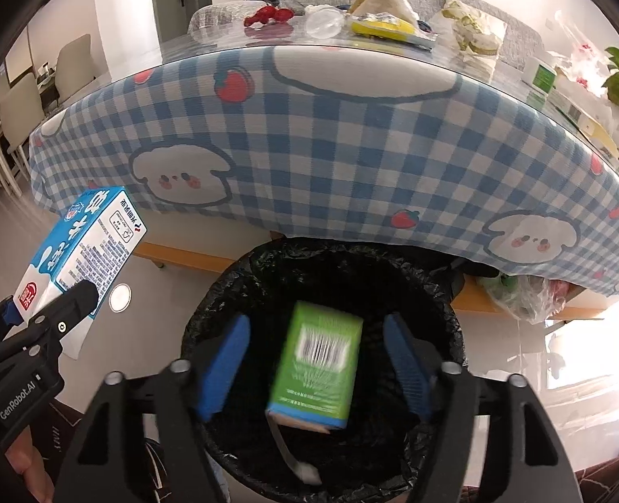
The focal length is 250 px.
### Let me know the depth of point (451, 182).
About 148 mm

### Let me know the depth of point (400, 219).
About 189 mm

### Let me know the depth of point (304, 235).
About 234 mm

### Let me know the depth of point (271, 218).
About 218 mm

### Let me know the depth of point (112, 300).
About 507 mm

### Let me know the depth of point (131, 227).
About 132 mm

